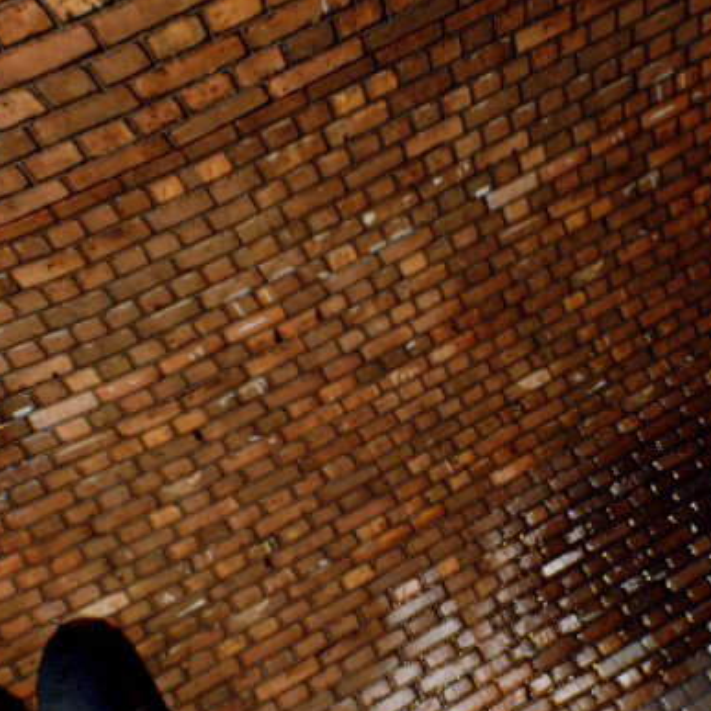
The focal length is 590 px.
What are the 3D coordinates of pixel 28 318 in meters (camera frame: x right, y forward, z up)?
(-1.18, 2.41, 0.12)

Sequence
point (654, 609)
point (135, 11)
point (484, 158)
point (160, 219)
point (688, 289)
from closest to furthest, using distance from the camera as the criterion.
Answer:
point (135, 11), point (160, 219), point (484, 158), point (654, 609), point (688, 289)

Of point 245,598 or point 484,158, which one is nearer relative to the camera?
point 484,158

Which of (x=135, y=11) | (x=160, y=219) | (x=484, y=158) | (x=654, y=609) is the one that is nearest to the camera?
(x=135, y=11)

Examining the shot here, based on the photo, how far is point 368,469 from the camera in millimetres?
2983

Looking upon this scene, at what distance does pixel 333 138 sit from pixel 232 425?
134 cm

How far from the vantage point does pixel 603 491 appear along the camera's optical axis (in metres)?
2.94

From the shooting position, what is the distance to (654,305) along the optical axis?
295 centimetres

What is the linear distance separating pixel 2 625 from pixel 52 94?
2266 millimetres

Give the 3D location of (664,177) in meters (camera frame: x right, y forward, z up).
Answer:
(1.53, 2.79, 0.87)

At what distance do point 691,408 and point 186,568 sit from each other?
2.74m

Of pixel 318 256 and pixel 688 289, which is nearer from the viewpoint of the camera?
pixel 318 256

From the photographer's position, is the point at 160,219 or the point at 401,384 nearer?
the point at 160,219

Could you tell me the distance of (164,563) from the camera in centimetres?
291

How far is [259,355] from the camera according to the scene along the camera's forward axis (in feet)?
9.03

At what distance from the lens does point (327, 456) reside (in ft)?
9.69

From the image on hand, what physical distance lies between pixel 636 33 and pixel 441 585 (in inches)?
106

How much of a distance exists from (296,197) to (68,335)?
1030 mm

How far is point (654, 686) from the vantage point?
261 cm

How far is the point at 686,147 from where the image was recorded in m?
2.75

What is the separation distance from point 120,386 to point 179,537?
794 mm

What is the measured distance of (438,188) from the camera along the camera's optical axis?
2.58m

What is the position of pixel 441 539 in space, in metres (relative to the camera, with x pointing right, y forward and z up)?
(0.46, 2.99, -0.97)
